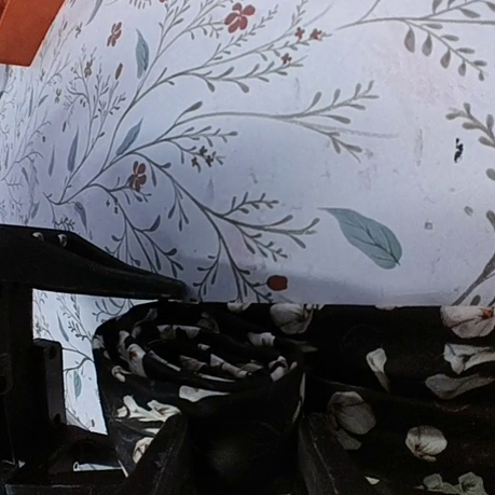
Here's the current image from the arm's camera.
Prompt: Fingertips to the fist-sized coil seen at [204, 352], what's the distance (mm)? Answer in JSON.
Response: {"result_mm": 26}

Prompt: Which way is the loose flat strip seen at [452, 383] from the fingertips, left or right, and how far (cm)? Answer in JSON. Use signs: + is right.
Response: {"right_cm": 5}

